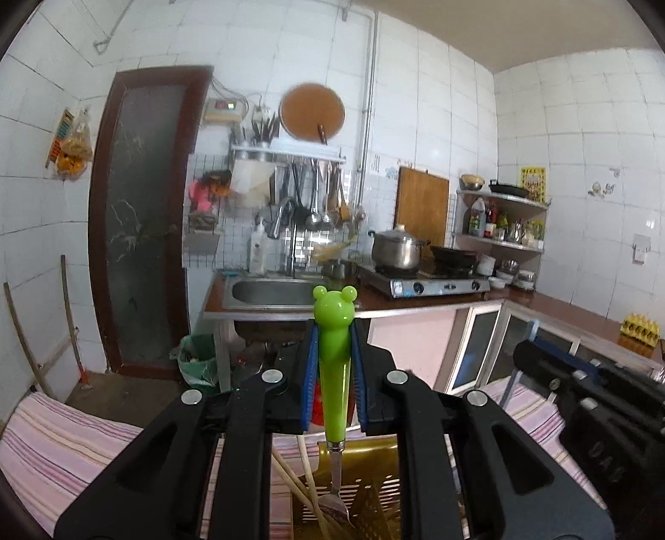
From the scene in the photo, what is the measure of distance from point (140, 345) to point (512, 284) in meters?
2.606

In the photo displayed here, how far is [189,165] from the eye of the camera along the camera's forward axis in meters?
1.128

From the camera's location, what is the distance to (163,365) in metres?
1.313

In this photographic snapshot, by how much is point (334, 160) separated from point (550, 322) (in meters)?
1.467

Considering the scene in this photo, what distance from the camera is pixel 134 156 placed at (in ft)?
3.317

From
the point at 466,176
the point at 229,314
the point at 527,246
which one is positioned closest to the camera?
the point at 229,314

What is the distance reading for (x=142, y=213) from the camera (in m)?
1.108

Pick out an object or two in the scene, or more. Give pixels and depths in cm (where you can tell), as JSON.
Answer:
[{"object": "yellow slotted utensil basket", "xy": [376, 497]}, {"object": "brown door", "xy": [143, 214], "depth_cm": 111.1}, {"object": "green frog-head handle", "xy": [334, 375], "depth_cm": 11.3}]

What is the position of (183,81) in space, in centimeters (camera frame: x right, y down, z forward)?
(-82.6, -103.6, 98.4)

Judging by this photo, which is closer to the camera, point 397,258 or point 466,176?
point 397,258

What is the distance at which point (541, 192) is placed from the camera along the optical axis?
57.78 inches

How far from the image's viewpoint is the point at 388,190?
1.531 m

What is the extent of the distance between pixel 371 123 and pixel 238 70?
2.824ft

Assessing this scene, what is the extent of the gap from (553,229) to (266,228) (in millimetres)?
1956

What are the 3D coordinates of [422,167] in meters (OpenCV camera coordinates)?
(0.606, -0.683, 1.590)

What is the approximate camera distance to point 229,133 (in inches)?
45.32

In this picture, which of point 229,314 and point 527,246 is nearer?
point 229,314

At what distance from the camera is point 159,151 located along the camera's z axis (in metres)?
1.061
